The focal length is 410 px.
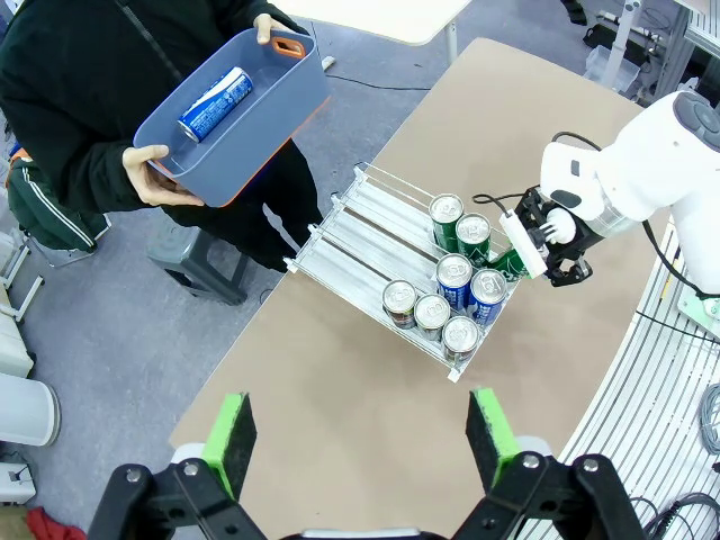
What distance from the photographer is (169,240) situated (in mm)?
1472

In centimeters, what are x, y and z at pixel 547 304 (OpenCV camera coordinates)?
(32.1, 5.4, 64.9)

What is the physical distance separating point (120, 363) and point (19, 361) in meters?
0.771

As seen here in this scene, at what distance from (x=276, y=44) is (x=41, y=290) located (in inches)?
100.74

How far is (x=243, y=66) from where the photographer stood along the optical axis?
2.029 feet

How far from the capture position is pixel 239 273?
5.753ft

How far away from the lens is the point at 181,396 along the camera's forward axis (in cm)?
167.7

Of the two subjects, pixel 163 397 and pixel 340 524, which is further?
pixel 163 397

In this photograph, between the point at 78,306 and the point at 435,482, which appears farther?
the point at 78,306

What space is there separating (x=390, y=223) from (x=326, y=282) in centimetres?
16.4

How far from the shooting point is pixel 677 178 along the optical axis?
0.285 m

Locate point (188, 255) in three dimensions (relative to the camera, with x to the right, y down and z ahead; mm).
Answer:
(-651, -64, 1427)

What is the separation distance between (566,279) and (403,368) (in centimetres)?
30.9

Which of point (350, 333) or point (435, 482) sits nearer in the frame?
point (435, 482)

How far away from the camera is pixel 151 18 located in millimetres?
504

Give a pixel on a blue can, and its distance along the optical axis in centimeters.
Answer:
[216, 101], 57.7 centimeters

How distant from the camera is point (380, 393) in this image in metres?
0.660

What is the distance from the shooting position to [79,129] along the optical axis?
53.8 centimetres
